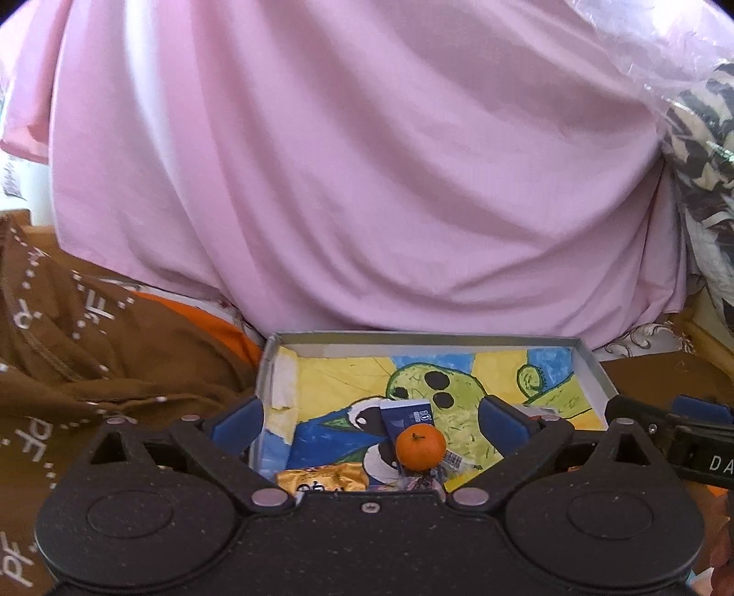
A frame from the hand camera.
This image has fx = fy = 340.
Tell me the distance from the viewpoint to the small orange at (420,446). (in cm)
23.2

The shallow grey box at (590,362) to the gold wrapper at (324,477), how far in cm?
32.1

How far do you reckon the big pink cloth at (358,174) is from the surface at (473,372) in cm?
22.4

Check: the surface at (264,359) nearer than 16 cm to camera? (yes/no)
no

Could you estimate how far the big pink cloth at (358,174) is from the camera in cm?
29.1

